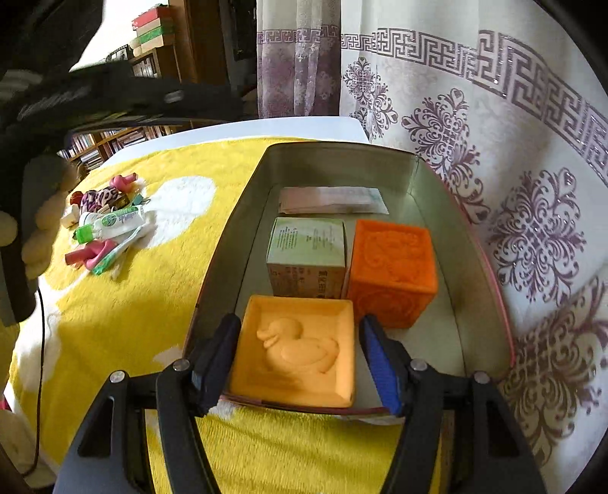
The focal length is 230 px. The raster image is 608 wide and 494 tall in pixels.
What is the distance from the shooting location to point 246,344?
0.098 m

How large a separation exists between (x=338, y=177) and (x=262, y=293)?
0.164m

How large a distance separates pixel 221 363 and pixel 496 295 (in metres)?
0.158

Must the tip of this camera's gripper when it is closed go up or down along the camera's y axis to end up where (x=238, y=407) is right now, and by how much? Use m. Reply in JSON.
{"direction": "down", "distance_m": 0.062}

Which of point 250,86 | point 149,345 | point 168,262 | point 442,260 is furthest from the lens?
point 250,86

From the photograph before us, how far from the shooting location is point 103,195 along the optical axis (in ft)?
0.900

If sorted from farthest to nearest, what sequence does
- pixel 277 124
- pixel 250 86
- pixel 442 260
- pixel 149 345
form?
pixel 250 86 > pixel 277 124 > pixel 442 260 > pixel 149 345

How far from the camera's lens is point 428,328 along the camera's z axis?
0.502ft

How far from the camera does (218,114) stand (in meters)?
0.095

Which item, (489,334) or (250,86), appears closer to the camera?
(489,334)

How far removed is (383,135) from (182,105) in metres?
0.330

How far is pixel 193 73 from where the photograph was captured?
1.098 m

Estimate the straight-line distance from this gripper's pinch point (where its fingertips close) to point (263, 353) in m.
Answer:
0.038

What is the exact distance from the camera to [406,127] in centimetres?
27.2

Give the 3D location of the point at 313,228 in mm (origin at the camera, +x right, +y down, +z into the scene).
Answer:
(10, -21, 155)

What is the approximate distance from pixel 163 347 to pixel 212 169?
279 mm

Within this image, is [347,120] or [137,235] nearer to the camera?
[137,235]

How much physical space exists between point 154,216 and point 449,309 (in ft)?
1.149

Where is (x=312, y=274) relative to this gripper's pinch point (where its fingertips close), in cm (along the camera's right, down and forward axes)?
(0.7, -2.7, 1.4)

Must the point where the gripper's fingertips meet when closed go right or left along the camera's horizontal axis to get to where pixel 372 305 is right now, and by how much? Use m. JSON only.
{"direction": "right", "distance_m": 0.044}

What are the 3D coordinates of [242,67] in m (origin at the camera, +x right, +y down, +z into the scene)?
(-0.802, -2.741, 2.415)

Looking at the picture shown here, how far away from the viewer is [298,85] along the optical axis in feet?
1.816

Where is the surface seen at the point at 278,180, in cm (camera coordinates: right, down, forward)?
(-2.4, -9.3, 26.1)

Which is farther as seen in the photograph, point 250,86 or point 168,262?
point 250,86

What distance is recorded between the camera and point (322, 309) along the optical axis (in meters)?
0.110

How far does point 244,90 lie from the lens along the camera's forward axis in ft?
8.427
